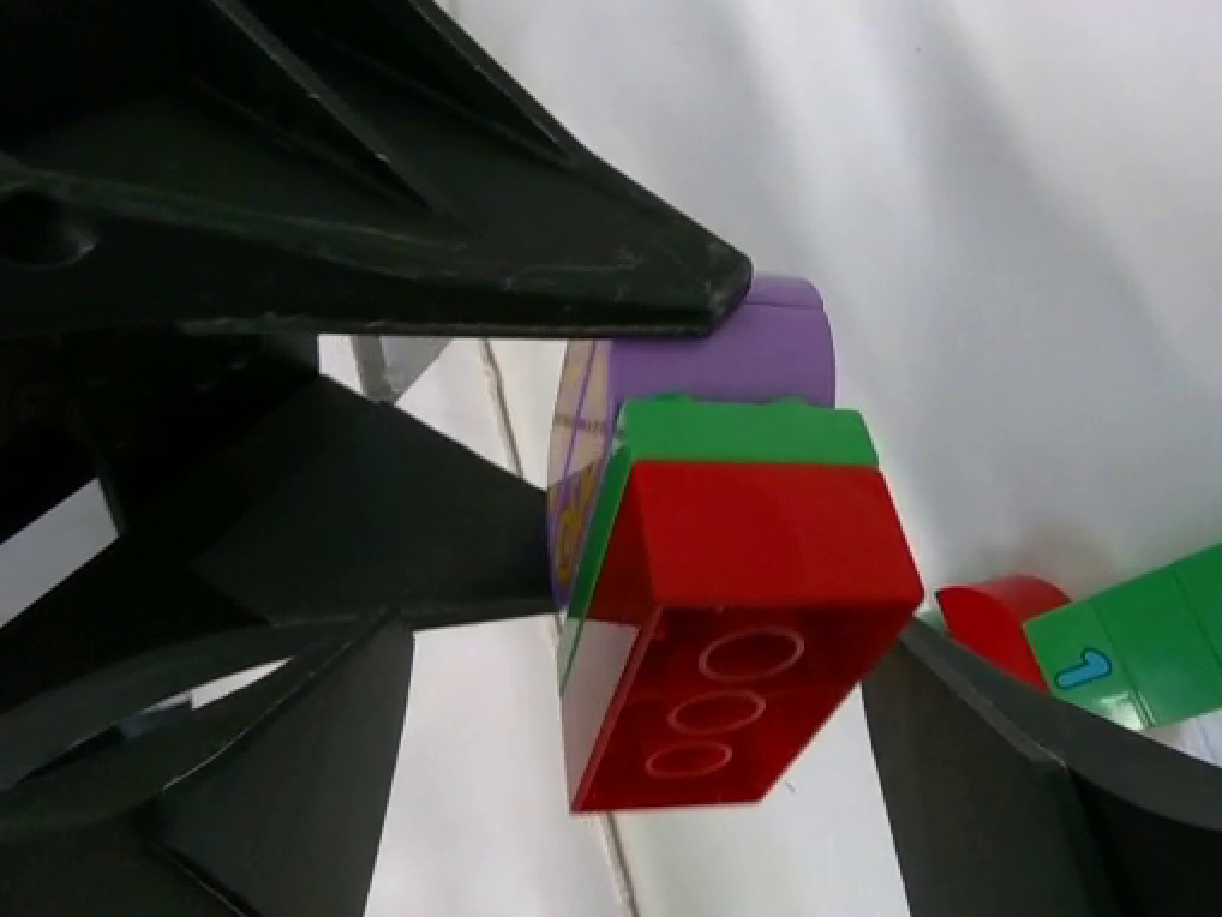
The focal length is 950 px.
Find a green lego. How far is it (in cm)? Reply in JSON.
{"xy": [1177, 678], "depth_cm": 20.2}
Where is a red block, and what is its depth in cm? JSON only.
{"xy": [757, 589], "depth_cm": 9.9}
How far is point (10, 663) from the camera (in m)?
0.145
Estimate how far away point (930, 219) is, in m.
0.276
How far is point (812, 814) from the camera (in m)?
0.321
